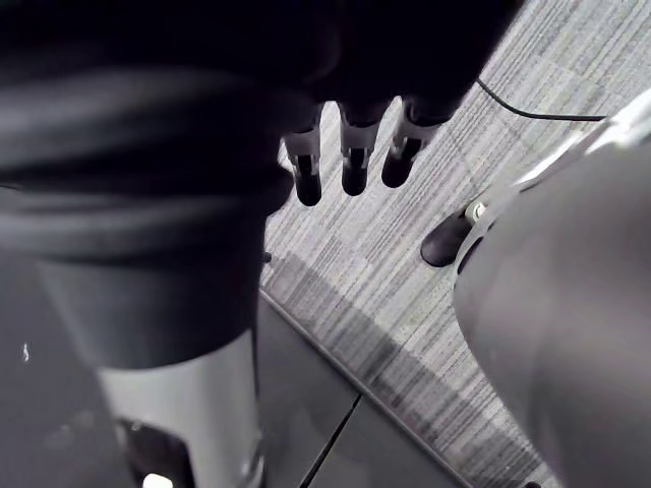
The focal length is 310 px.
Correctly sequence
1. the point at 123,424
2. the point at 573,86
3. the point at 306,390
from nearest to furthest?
1. the point at 123,424
2. the point at 306,390
3. the point at 573,86

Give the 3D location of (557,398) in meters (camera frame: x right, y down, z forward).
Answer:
(0.094, 0.056, 0.117)

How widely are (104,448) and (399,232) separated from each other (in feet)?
1.802

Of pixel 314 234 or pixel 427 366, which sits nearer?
pixel 427 366

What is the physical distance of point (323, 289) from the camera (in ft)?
2.188

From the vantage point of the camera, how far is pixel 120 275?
49 mm

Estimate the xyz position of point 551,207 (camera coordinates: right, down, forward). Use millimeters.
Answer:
(128, -25, 165)

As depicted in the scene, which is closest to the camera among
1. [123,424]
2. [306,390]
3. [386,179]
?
[123,424]

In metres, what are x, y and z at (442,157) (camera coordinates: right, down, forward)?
(0.241, -0.185, 0.577)

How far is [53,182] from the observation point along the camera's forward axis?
43 millimetres

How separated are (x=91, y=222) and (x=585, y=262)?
0.166 metres

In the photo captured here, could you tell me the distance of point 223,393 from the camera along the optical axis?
66 millimetres

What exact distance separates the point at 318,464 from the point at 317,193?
0.198 m

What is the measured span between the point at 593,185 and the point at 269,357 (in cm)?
27.4

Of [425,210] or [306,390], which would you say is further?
[425,210]

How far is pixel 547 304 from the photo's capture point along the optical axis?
130mm

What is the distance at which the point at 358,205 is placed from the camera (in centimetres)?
63.9

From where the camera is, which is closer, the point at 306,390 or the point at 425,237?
the point at 306,390

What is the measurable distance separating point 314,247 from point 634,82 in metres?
0.609

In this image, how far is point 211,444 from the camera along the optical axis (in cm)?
6.5

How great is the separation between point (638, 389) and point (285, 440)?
8.02 inches

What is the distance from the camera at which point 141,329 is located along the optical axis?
5.3 cm

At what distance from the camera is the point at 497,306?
15.6 cm
